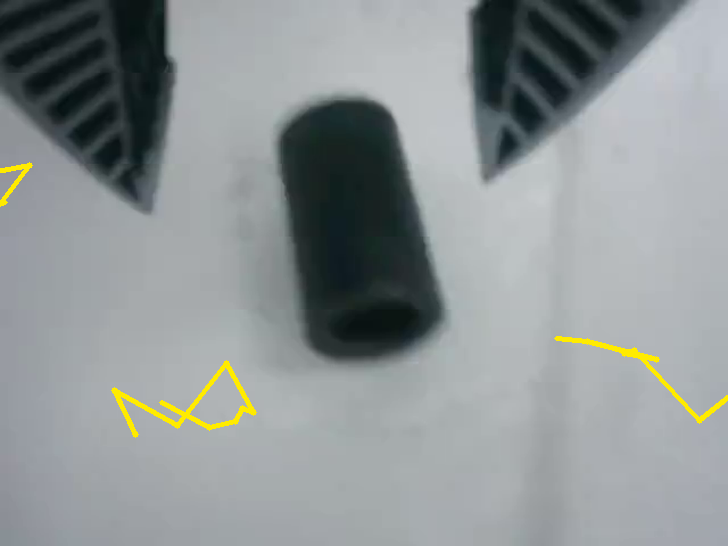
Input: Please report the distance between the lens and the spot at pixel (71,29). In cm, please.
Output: I'd say 6.8cm.
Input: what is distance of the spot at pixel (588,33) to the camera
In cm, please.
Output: It's roughly 6.3cm from the lens.
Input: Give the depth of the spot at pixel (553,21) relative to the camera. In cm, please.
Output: Around 6.5cm.
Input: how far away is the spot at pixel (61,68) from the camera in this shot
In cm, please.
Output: I'd say 7.3cm.
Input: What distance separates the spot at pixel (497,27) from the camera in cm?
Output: The depth is 7.7cm.
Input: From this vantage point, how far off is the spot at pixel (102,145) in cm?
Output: About 8.5cm.
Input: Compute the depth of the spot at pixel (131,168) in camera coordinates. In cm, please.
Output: It's 9.1cm away.
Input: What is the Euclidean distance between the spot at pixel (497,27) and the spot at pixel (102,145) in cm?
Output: 6.5cm
